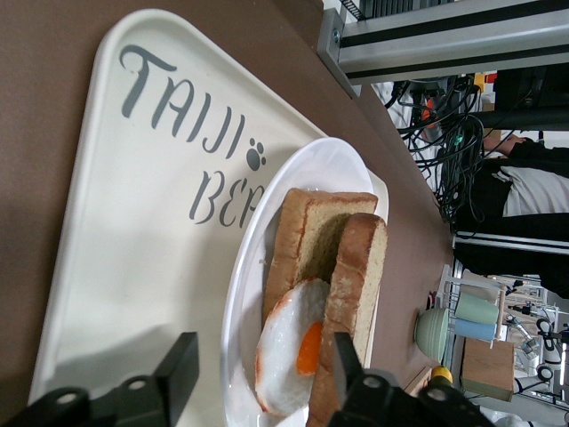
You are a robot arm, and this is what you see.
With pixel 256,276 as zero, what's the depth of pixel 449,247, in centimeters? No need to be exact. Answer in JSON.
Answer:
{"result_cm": 95}
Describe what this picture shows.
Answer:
A gripper's black jaws are near a white plate holding two slices of bread and a fried egg, resting on a cream tray with lettering and a paw print, with cables, a person and a rack of dishes in the background.
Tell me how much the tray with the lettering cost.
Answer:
Can't tell from the photo.
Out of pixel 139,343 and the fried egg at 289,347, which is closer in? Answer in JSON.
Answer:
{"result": "pixel 139,343"}
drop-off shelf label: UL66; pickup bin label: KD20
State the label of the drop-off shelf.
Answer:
UL66
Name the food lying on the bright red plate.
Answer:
The plate is white, not red, and it holds bread slices and a fried egg.
